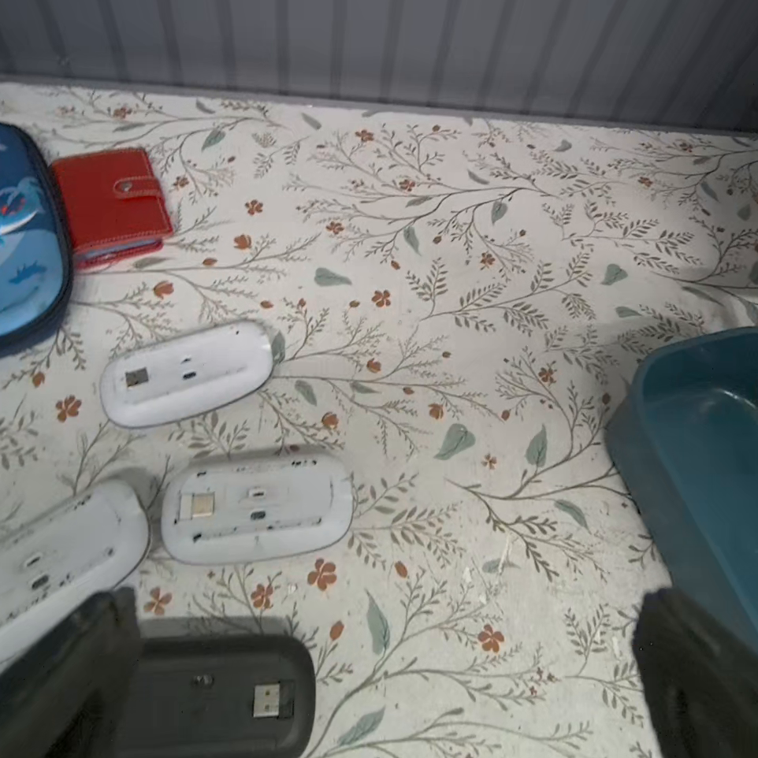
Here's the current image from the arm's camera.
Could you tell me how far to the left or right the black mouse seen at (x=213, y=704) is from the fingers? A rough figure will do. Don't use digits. eight centimetres left
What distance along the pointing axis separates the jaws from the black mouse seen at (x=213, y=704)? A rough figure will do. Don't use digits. nine centimetres
